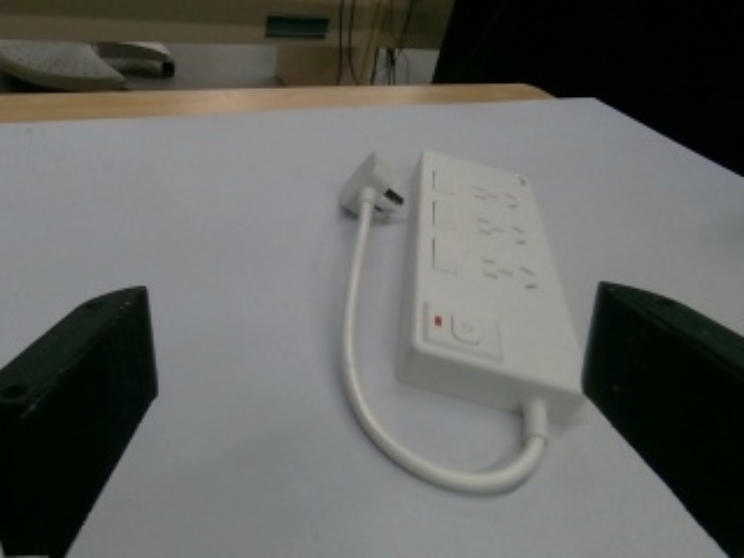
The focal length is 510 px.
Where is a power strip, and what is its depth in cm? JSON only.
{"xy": [489, 352], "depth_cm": 23.4}
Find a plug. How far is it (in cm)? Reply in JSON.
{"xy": [373, 175], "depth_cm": 32.2}
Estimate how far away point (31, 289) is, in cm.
24.4
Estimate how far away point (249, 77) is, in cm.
218.6
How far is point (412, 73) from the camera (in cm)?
199.8
